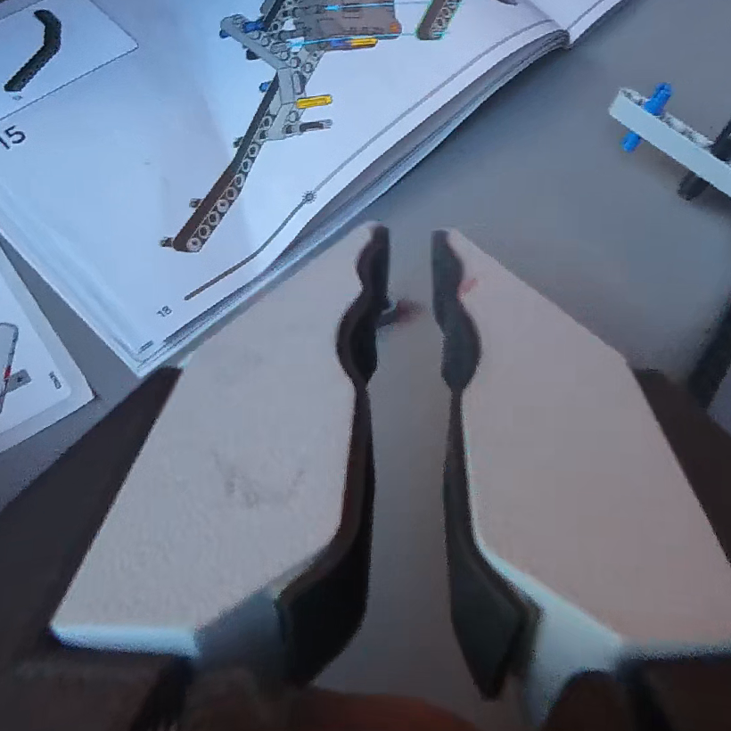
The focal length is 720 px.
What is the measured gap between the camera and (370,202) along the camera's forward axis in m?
0.217

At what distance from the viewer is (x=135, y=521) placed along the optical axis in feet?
0.257

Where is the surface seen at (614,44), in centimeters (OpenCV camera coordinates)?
(9.8, -12.7, 26.2)

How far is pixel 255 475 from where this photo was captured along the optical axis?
8.2 centimetres

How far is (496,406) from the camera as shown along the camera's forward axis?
0.089m

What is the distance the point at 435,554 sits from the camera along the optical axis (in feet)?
0.585

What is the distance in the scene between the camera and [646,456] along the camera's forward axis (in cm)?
8.1

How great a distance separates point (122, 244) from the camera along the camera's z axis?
0.651 ft

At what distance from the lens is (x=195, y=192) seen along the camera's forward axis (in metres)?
0.207

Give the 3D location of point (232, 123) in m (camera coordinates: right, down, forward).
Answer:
(-0.039, -0.075, 0.216)

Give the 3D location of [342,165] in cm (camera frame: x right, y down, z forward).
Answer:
(-0.6, -5.9, 20.3)

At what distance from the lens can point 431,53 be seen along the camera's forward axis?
0.706 feet
